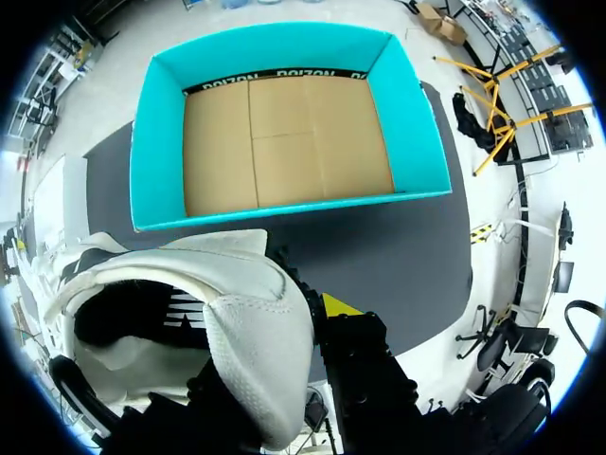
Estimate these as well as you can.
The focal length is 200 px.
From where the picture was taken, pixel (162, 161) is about 0.241 meters away.
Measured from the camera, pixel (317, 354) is 0.368 meters away.
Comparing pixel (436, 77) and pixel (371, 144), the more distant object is pixel (436, 77).
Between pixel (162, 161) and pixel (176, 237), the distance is 0.152 meters.
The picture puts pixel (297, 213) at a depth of 0.350 meters.
